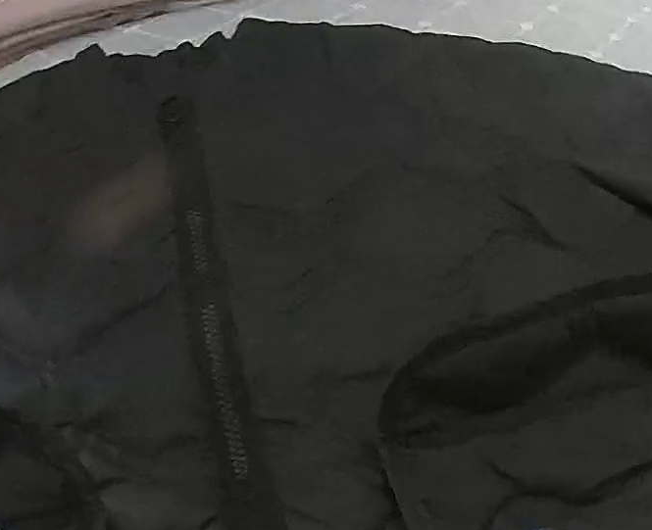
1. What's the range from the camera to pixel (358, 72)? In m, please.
About 0.427 meters from the camera.
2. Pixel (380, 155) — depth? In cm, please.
Roughly 36.1 centimeters from the viewpoint.
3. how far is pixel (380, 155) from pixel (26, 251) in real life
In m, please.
Roughly 0.214 meters in a straight line.
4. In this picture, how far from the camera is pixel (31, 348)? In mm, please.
It's roughly 272 millimeters from the lens.
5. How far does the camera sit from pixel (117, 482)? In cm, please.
22.6 centimeters from the camera.
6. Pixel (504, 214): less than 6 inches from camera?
No.
